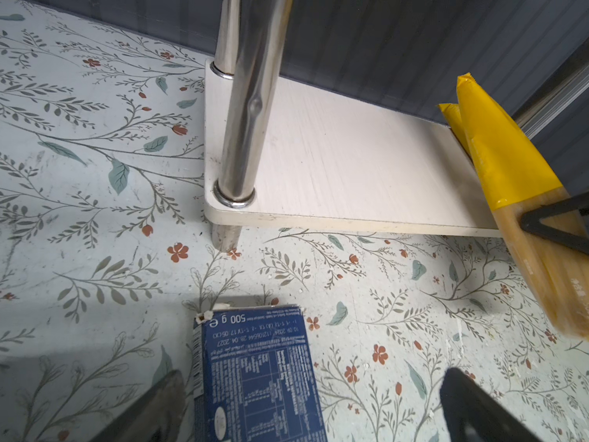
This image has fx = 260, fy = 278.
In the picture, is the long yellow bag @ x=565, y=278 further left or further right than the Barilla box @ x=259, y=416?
Right
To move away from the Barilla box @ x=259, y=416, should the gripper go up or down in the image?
Up
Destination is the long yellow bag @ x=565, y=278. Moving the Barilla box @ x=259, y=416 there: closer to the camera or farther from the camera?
Farther
